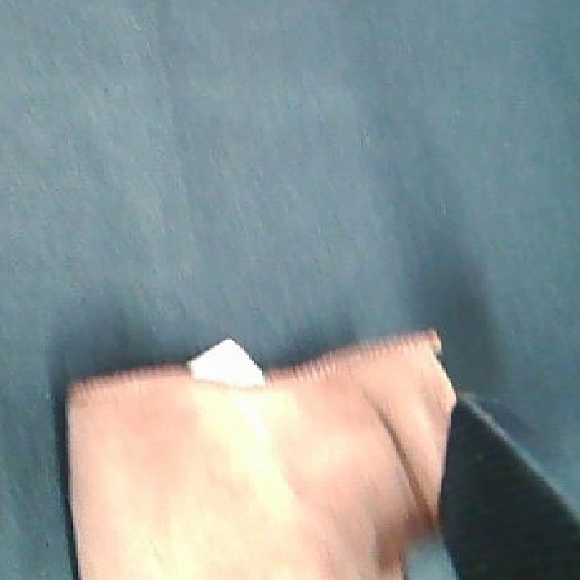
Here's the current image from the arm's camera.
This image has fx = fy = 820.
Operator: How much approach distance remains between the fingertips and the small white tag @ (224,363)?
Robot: 0.165 m ahead.
